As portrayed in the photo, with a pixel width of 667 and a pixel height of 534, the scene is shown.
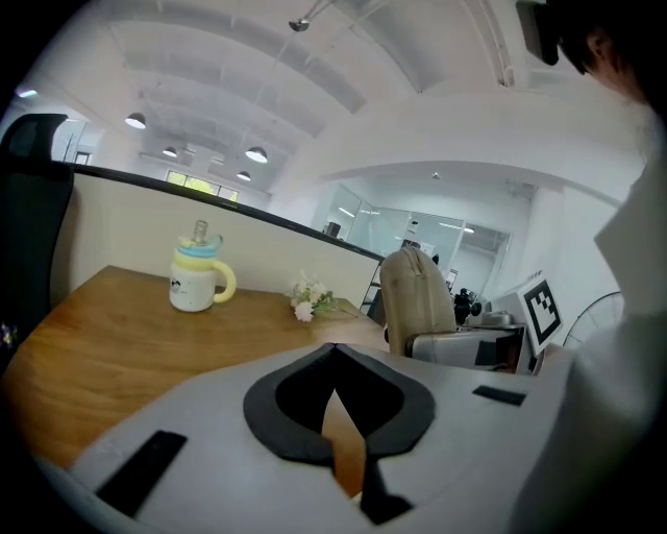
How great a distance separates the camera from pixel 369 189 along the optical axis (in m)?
3.906

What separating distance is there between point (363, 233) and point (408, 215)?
4.199ft

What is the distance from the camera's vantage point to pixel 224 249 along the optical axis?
0.463 metres

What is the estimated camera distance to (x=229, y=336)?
0.975 feet

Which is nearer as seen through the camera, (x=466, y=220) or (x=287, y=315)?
(x=287, y=315)

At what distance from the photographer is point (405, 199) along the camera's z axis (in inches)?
134.80

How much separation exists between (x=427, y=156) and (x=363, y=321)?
1829 millimetres

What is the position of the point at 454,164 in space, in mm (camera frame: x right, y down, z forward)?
(1196, -1014, 1173)

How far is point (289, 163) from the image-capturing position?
4.505 metres

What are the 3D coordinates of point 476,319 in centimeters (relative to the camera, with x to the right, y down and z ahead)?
(17.4, 6.6, 14.8)

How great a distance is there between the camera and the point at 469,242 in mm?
3270

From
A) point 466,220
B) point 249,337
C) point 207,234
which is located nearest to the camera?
point 249,337

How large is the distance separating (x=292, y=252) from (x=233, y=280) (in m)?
0.300

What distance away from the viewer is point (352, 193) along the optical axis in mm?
3913

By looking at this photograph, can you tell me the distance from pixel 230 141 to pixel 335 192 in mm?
3860

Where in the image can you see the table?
(105, 335)

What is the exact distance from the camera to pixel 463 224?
2549mm

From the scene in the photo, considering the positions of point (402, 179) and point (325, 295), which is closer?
point (325, 295)
